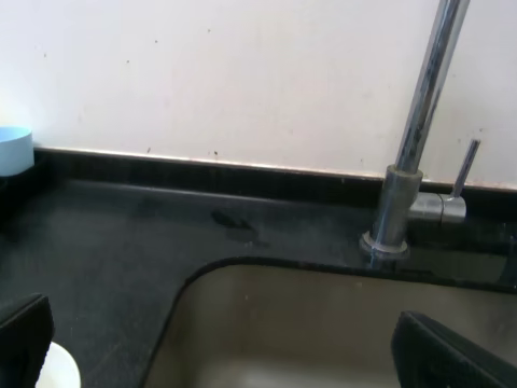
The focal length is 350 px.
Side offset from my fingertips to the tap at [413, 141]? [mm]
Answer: Right by 189 millimetres.
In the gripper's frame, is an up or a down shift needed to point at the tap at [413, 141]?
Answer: Down.
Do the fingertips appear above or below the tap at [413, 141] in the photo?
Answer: Below.
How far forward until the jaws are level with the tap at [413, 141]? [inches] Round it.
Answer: Around 11 inches.
